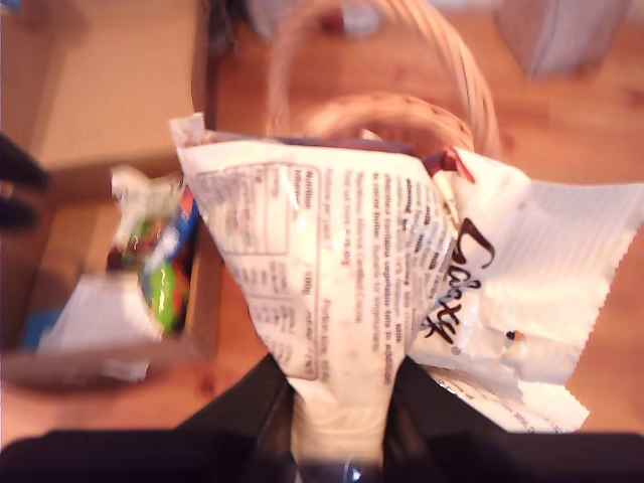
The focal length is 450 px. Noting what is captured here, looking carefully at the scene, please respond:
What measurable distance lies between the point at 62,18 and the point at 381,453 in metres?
0.654

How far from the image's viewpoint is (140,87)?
1.642ft

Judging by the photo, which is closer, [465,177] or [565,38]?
[465,177]

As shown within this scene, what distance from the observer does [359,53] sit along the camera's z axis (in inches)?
24.16

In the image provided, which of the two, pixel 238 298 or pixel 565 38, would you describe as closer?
pixel 238 298

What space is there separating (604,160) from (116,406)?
531 mm

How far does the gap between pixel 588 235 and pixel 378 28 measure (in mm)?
616

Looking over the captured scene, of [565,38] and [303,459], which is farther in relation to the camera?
[565,38]

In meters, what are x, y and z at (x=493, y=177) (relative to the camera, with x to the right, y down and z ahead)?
(0.035, -0.014, 0.097)

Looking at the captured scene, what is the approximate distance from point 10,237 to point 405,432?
48.4 cm

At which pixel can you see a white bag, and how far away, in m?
(332, 273), 0.088 m

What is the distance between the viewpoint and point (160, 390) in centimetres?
39.4

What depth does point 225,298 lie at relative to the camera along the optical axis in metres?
0.437

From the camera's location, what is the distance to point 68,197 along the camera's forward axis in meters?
0.504

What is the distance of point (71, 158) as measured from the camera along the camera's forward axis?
18.25 inches

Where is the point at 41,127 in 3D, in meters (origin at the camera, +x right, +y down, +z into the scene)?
(-0.306, -0.124, 0.487)

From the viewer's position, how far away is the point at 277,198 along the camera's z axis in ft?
0.290

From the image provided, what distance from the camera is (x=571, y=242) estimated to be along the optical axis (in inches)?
3.98
